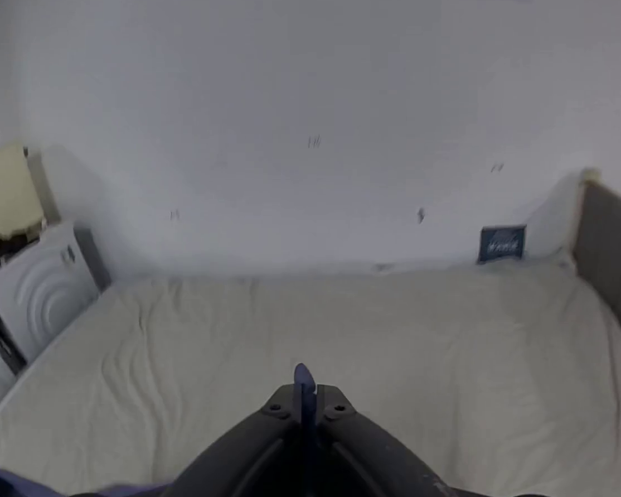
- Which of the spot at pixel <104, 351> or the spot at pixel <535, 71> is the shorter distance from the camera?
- The spot at pixel <535, 71>
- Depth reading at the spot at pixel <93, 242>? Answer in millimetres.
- About 1466 mm
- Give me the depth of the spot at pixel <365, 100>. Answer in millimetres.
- About 920 mm
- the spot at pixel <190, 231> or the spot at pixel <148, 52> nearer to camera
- The spot at pixel <148, 52>
